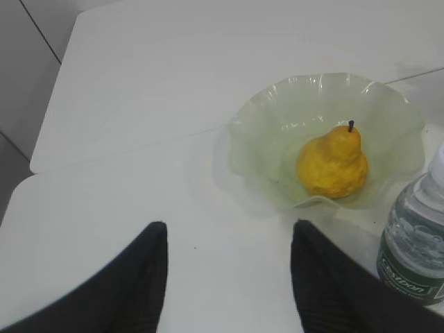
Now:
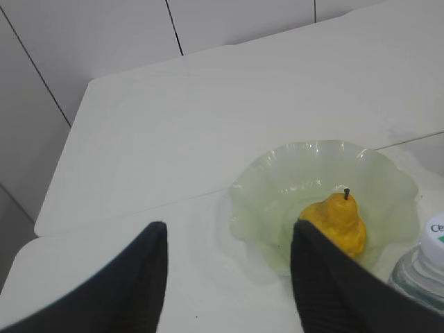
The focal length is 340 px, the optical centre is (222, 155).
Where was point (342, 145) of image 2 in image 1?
[347, 79]
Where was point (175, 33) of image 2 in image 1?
out of view
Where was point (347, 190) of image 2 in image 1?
[352, 122]
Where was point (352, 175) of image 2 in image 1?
[356, 110]
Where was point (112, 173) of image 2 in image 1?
[106, 110]
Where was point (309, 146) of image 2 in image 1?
[313, 80]
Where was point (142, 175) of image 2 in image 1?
[138, 112]
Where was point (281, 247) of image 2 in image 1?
[280, 182]
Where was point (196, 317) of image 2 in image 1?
[195, 248]
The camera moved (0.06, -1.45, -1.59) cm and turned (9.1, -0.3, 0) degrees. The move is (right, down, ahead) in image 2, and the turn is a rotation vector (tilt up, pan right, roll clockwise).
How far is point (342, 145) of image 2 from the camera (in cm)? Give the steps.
In image 1: (347, 79)
Lens distortion: small
With the camera's turn undone = (347, 79) rotated by (-9.1, 0.3, 0) degrees = (346, 134)
Disparity in y = 134 - 145 = -11 px
Pixels from centre = 134 - 155 = -21 px
Depth = (focal length * move down - pixels from centre * move ahead) / disparity = (340 * (-1.45) - (-21) * (-1.59)) / (-11) = (-493 - 33.39) / (-11) = -526.39 / (-11) = 47.9 cm
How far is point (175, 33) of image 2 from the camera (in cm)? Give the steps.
In image 1: out of view, so can't triangulate
Depth by eye ≈ 95.3 cm
